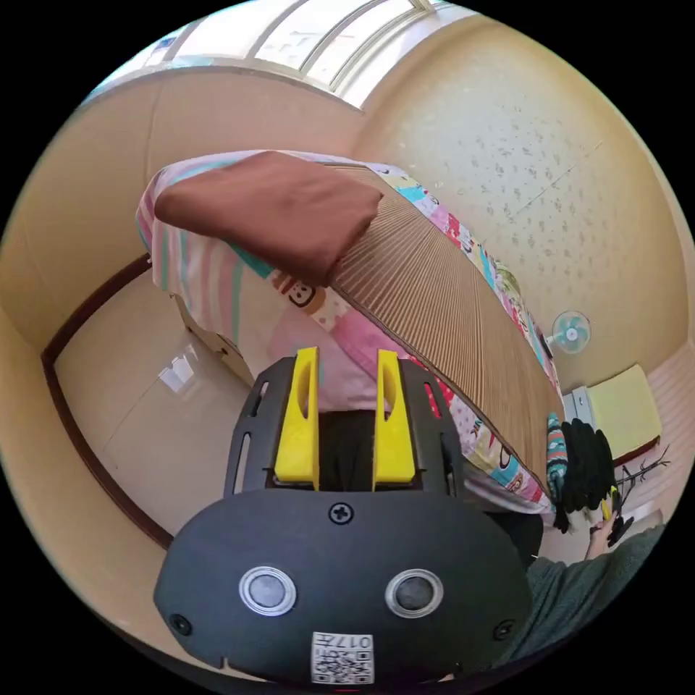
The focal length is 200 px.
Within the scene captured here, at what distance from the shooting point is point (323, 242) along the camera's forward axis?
10.01 inches

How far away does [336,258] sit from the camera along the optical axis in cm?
25.3

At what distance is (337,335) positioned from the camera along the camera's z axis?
1.073 ft

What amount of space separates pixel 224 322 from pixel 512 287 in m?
2.022

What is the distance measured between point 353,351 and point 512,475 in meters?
0.620

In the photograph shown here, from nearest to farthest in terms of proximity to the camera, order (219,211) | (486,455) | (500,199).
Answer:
(219,211) < (486,455) < (500,199)

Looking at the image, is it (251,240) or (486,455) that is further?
(486,455)

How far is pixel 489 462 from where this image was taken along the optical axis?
41.6 centimetres

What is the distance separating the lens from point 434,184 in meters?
1.412

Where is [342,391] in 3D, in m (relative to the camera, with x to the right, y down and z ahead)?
(-0.018, 0.063, 0.362)

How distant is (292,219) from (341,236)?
0.254 ft

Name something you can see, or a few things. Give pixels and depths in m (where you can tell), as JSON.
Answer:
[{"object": "pink sheet", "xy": [340, 329], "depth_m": 0.328}, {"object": "bamboo mat", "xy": [441, 304]}, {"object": "folded brown cloth", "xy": [275, 206], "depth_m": 0.251}]

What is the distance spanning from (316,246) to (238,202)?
15.8 centimetres

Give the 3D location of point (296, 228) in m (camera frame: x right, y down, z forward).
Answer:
(-0.080, -0.181, 0.251)

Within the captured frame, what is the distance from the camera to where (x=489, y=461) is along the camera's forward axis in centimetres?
41.6

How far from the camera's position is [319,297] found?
31.6cm

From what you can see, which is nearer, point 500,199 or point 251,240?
point 251,240

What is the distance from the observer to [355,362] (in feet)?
1.098
